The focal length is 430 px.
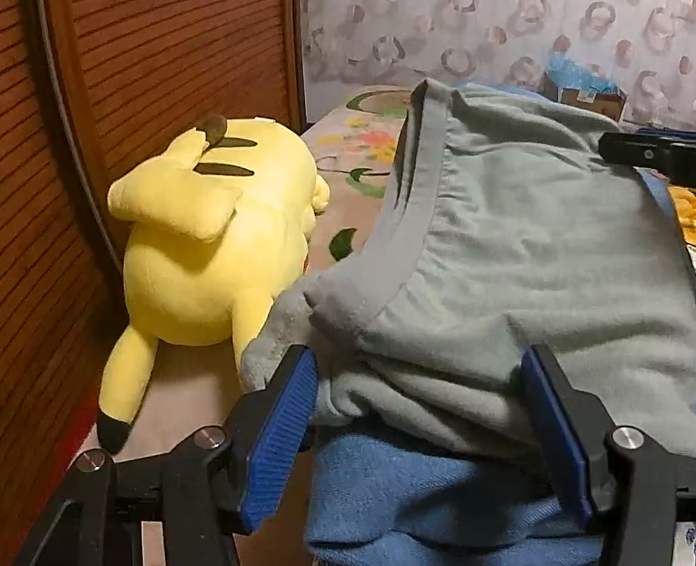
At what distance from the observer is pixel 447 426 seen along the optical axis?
0.11 meters

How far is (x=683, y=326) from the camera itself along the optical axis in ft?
0.35

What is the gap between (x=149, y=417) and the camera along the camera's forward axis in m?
0.46

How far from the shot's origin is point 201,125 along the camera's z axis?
1.822 feet

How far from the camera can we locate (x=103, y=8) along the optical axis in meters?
0.42

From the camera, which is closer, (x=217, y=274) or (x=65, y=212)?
(x=217, y=274)

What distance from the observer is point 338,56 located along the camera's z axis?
6.273 feet

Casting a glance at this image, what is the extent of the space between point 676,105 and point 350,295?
2207 millimetres

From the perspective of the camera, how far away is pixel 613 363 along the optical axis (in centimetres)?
10.4

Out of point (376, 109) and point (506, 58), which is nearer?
point (376, 109)

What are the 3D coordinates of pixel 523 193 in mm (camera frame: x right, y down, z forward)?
(76, -39, 174)

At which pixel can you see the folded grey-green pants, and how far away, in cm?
[513, 269], 13.9 cm

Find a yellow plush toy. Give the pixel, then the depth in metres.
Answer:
[206, 241], 0.402 metres

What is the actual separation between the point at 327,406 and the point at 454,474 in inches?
1.59

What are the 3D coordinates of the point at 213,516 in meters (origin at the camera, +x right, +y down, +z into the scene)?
(-0.023, 0.038, 0.061)

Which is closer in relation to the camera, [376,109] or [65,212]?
[65,212]

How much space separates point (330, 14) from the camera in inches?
70.01

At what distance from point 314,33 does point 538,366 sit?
2.17 m

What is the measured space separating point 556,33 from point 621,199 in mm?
1877
